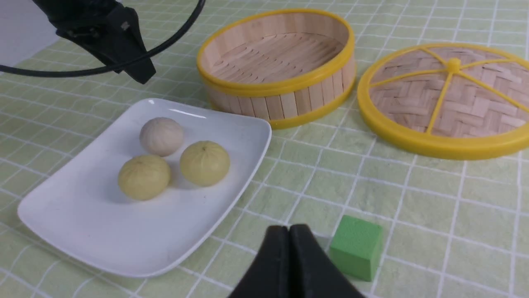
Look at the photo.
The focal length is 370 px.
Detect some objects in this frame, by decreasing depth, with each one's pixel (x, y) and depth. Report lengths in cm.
- bamboo steamer basket: [285, 68]; 55.8 cm
- white tray: [81, 210]; 43.8 cm
- bamboo steamer basket: [458, 101]; 43.5 cm
- green block: [356, 248]; 30.8 cm

